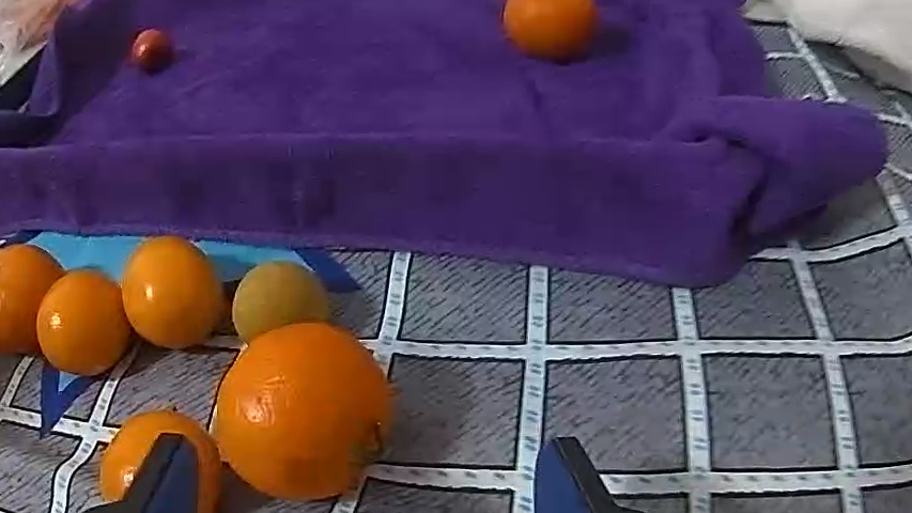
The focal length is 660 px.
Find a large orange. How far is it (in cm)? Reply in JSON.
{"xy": [302, 418], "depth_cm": 14.0}
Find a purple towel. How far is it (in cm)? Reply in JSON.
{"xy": [350, 94], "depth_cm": 27.2}
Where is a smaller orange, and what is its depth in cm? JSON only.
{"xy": [552, 17], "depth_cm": 24.7}
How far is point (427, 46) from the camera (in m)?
0.29
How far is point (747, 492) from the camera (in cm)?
13.2
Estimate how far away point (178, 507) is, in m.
0.10
